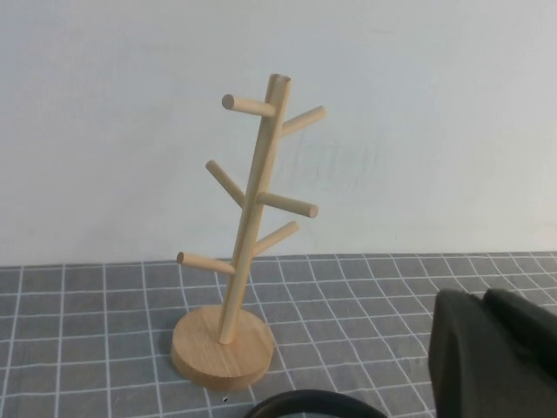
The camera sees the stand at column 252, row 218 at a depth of 0.509 metres.
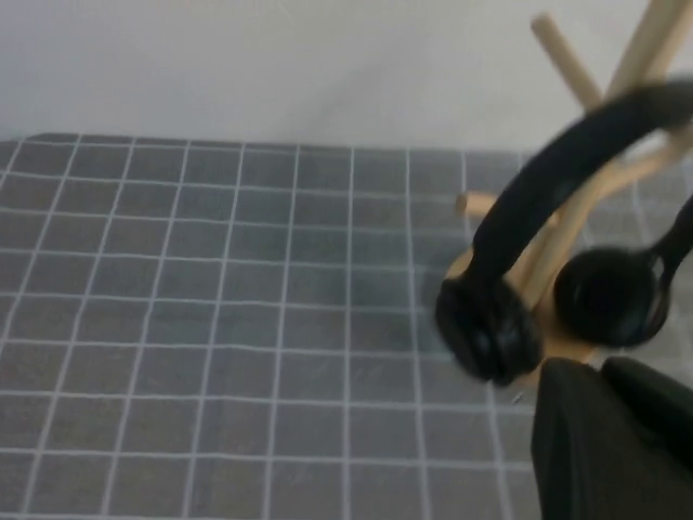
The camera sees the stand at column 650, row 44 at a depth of 0.284 metres.
